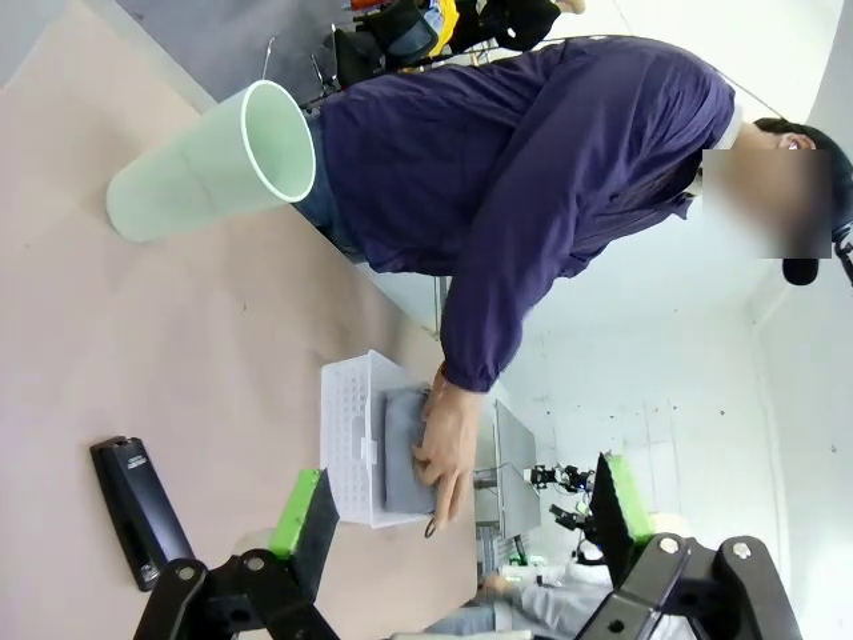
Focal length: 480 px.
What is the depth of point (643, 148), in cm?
51.8
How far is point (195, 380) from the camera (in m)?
0.398
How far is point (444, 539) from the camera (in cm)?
92.8
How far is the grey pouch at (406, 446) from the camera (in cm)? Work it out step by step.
Real span ~ 19.0 cm
Edge pixels: (403, 388), (411, 512)
Span in pixels = sqrt((411 - 403)**2 + (512 - 388)**2) = 124 px
Depth = focal length * real span / span in pixels = 480 * 19.0 / 124 = 73.5 cm
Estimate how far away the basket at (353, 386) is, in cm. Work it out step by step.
Real span ~ 20.7 cm
Edge pixels: (364, 355), (376, 527)
Span in pixels = sqrt((376 - 364)**2 + (527 - 355)**2) = 172 px
Depth = focal length * real span / span in pixels = 480 * 20.7 / 172 = 57.8 cm
